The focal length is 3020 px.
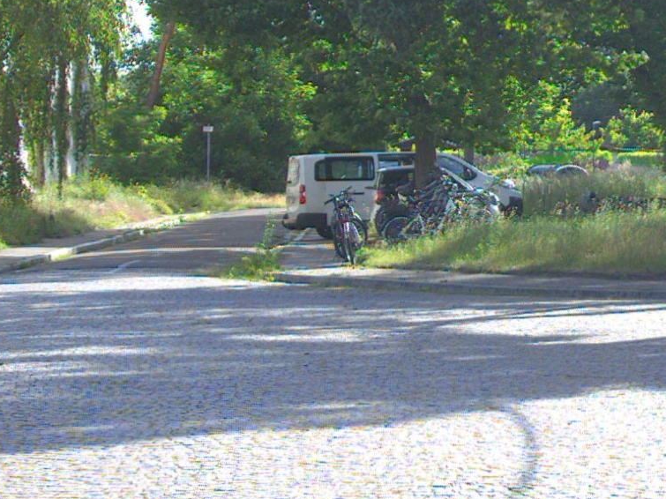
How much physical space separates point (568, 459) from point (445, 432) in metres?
1.56

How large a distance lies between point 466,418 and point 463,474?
10.7ft

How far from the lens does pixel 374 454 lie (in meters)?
15.6

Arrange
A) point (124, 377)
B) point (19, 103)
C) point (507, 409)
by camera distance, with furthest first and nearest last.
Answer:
point (19, 103) > point (124, 377) > point (507, 409)

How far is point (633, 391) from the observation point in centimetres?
1971

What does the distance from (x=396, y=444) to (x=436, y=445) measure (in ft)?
0.70

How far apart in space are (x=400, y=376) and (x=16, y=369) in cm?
327

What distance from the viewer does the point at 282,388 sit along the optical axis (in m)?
20.1

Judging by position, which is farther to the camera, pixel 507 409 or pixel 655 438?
pixel 507 409

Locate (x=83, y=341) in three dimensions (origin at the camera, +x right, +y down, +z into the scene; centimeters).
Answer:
(-211, 77, 2575)

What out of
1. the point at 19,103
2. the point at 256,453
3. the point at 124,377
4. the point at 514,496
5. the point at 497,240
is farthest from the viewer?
the point at 19,103

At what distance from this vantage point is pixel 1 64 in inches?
2708

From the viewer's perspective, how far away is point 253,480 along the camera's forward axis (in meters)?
14.4

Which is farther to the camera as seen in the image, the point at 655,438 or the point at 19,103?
the point at 19,103

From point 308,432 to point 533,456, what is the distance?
169cm

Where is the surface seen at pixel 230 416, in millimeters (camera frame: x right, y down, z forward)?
(-607, 982, 17973)

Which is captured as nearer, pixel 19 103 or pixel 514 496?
pixel 514 496

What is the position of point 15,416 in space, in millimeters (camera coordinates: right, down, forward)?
(-1929, 1007, 18503)

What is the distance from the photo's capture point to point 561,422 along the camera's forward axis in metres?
17.4

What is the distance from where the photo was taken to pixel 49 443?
16.4 meters

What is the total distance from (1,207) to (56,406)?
1729 inches

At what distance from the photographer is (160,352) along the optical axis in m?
24.4

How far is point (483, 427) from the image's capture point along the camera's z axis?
1722 cm
